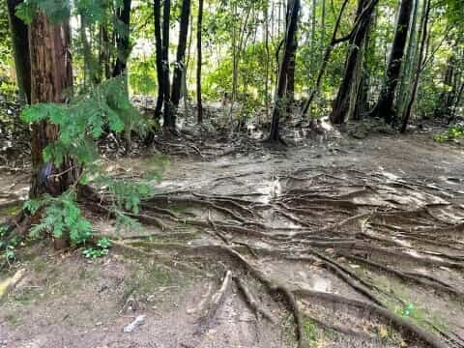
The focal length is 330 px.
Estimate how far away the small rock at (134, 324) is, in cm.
266.6
